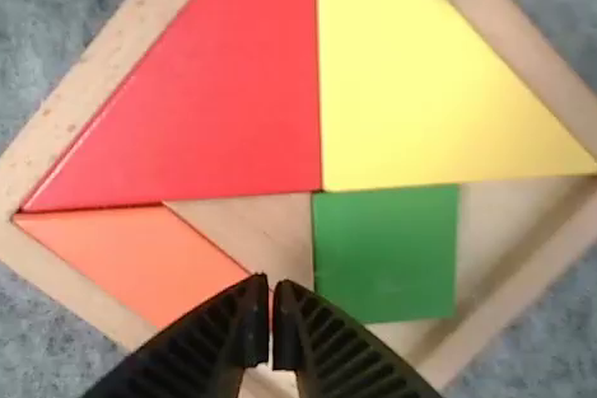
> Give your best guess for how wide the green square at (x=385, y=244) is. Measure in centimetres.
About 3.5 cm
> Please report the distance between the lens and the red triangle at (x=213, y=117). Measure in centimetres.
About 13.2 cm
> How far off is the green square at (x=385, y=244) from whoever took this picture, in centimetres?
About 14.3 cm
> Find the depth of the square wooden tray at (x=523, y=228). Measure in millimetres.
About 154 mm
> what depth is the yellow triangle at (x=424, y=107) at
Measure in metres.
About 0.135 m
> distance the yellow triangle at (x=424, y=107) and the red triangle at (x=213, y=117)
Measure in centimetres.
About 4.9 cm
